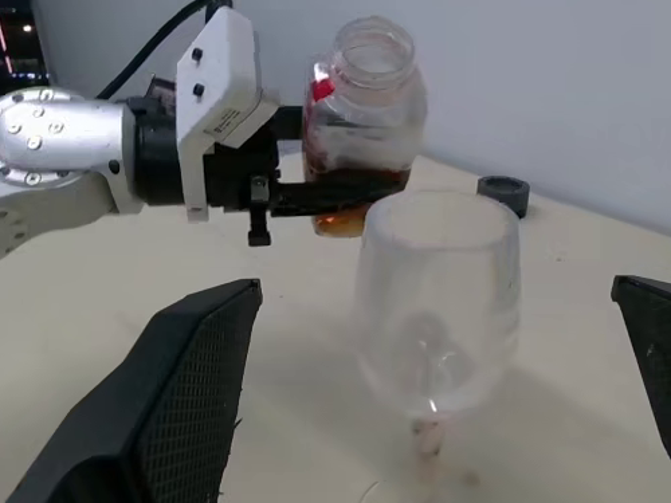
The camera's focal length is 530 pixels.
In the depth comparison of the uncapped bottle and the drink, the closer one is the uncapped bottle.
The physical width of the uncapped bottle comes out to 6 centimeters.
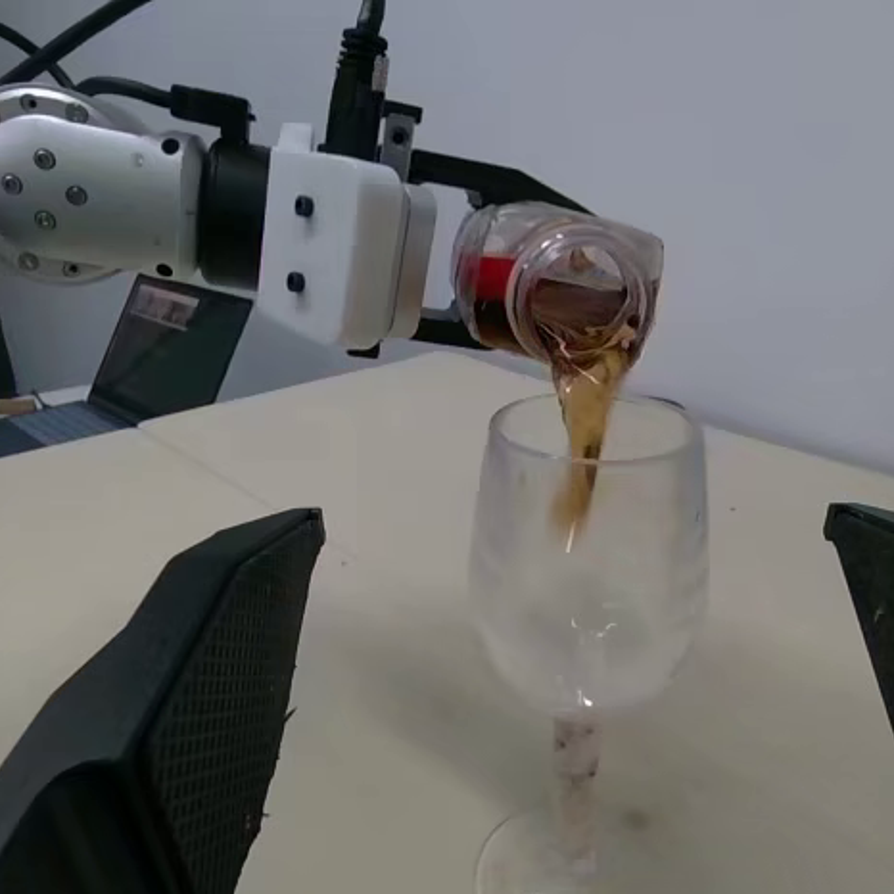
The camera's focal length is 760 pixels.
The physical width of the bottle comes out to 4 centimeters.
